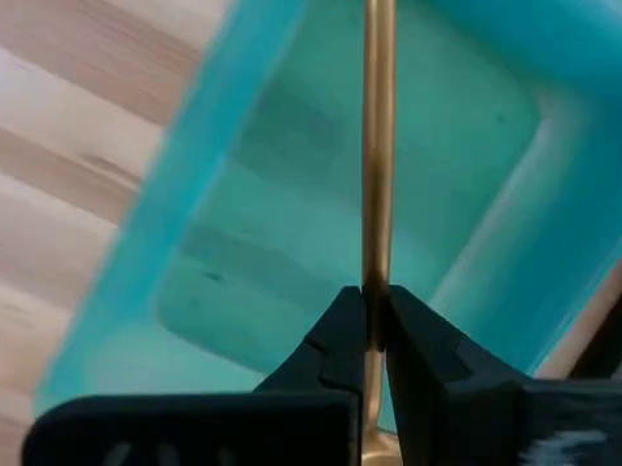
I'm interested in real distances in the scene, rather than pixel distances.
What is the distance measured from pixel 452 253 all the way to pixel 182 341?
126 mm

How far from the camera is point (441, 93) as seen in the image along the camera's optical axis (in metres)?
0.17

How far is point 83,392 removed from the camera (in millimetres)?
191

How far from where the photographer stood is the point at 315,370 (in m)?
0.06

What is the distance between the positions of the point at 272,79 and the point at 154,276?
9.4 centimetres

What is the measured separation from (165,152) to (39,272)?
0.07 meters

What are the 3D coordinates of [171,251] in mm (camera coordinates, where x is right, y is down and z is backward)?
(-58, 8, -178)

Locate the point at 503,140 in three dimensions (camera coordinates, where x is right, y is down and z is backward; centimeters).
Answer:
(8.1, -3.9, -17.3)

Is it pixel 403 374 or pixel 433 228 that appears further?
pixel 433 228

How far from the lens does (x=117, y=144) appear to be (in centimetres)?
16.8

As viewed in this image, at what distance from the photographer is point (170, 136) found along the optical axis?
0.551 feet

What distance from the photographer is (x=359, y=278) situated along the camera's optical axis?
7.30 inches

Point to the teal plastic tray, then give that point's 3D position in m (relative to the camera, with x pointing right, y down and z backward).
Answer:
[455,233], at (0.063, 0.000, -0.182)

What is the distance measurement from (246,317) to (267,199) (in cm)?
5.3

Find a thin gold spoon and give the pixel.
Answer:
(376, 154)

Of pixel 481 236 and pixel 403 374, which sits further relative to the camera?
pixel 481 236

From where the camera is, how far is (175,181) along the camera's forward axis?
0.17 m

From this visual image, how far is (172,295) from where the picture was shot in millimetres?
183
